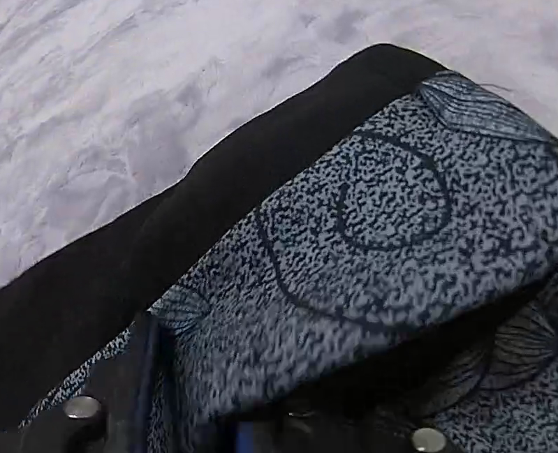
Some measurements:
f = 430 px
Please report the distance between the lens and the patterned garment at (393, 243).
8.3cm
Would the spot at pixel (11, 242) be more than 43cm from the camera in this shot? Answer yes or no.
No
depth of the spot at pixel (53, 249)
19.9cm
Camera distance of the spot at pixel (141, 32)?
32.4cm
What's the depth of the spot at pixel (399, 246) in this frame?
8.1cm
